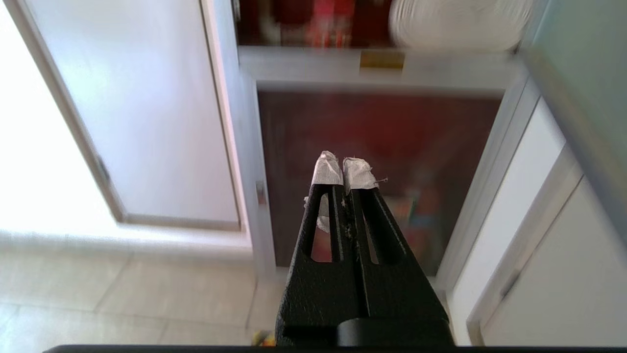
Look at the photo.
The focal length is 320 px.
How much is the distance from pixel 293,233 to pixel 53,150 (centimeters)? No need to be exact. 95 centimeters
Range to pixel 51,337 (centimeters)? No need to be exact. 116 centimeters
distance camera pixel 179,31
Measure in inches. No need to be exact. 35 inches
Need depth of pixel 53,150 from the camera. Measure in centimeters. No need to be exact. 116 centimeters
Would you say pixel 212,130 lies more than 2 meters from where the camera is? no
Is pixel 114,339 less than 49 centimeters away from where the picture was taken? no
